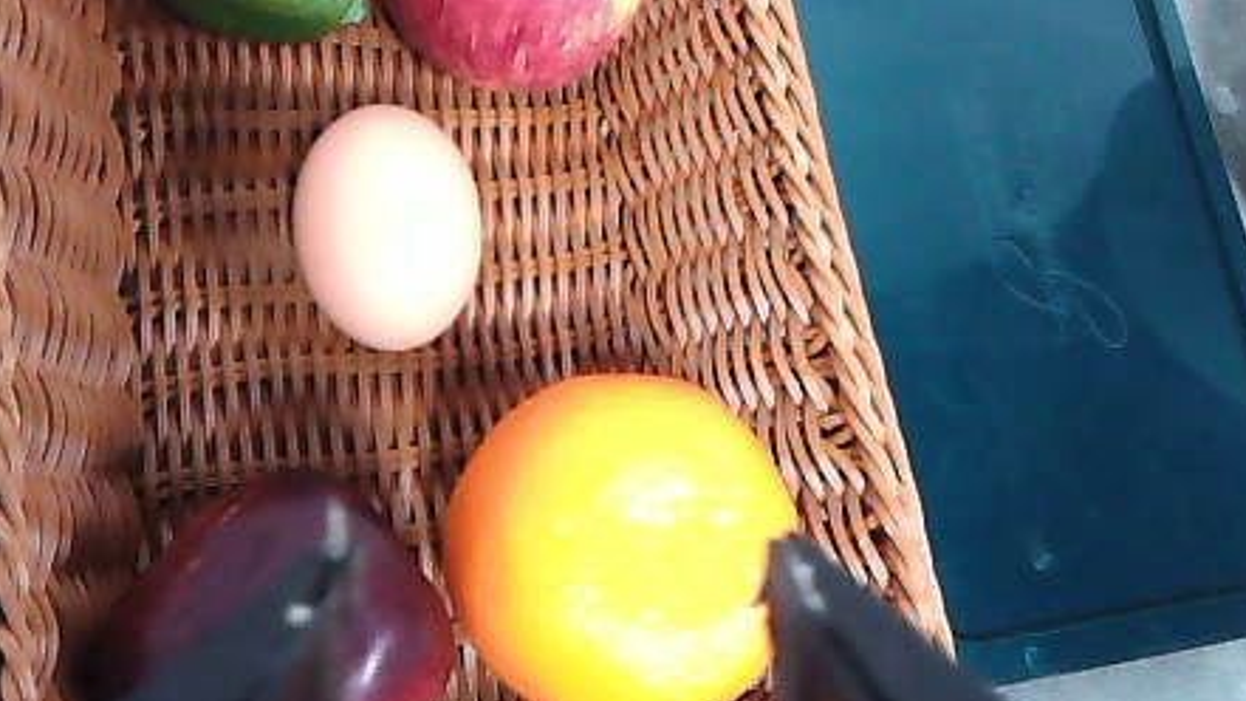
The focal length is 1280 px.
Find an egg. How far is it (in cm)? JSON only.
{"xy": [385, 190], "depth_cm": 28.9}
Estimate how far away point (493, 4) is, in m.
0.30
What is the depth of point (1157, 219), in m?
0.42
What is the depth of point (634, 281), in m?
0.35
